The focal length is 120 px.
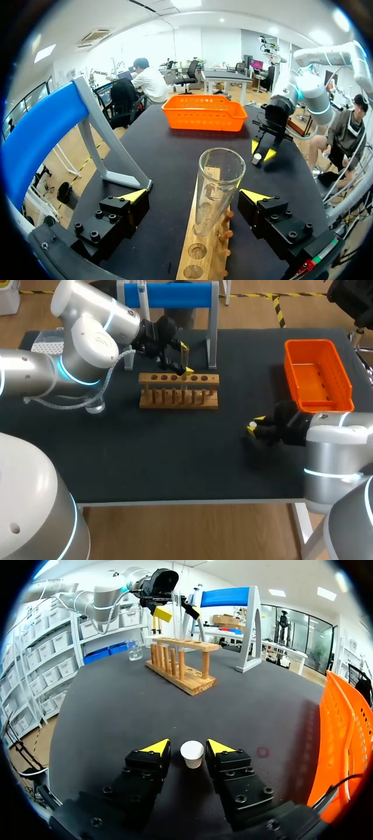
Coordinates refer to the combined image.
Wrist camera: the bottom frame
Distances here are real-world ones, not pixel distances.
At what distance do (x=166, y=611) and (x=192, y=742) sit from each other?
23.8 cm

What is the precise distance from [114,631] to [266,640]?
7.605 ft

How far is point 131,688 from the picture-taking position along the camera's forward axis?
0.839 ft

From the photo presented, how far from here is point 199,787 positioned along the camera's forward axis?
9.2 centimetres

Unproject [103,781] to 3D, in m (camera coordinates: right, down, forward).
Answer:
(-0.093, 0.093, 0.085)

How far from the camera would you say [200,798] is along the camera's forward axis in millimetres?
82

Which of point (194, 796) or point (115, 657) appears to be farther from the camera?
point (115, 657)

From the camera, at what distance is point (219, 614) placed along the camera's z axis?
2723 mm

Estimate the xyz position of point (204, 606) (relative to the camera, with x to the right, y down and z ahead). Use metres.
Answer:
(0.059, -0.343, 0.375)

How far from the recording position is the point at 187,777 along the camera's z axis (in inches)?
4.02

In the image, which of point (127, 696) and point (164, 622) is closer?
point (127, 696)

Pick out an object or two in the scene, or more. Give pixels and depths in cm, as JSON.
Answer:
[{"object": "small white stopper", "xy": [191, 753], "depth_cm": 9.9}]

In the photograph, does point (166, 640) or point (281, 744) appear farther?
point (166, 640)

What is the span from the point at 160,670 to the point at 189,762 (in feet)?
0.814

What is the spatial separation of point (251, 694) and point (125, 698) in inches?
9.87

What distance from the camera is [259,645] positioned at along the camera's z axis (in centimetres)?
35.2

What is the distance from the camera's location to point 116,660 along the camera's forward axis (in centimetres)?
48.8

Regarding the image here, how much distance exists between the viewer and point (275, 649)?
1.960 metres
